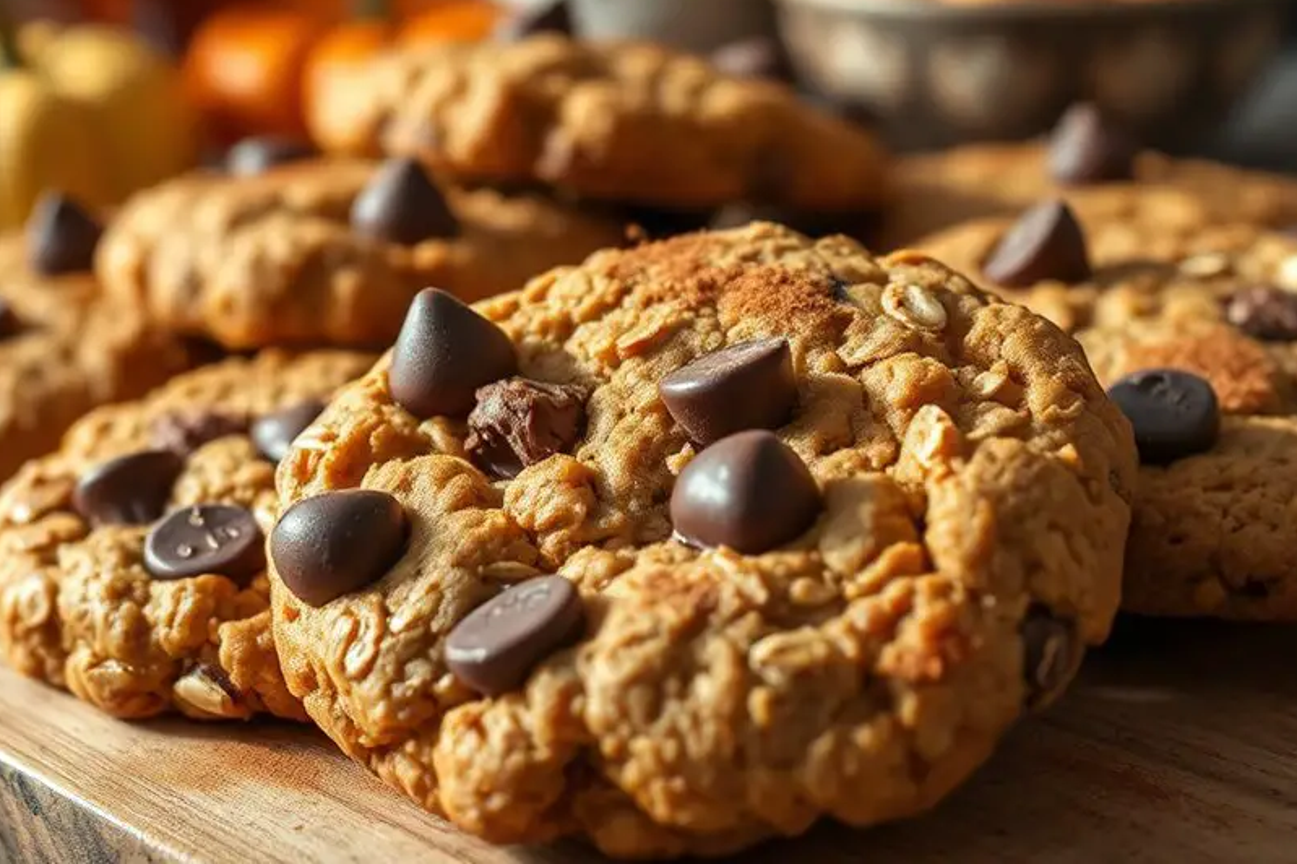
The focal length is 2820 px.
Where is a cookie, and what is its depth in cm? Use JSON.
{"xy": [702, 543], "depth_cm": 27.2}
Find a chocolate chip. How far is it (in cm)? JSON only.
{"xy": [513, 634], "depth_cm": 26.5}
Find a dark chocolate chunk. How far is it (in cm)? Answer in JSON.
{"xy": [206, 544], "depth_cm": 30.4}
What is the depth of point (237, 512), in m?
0.307
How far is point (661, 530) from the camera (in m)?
0.278
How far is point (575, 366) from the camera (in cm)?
29.3
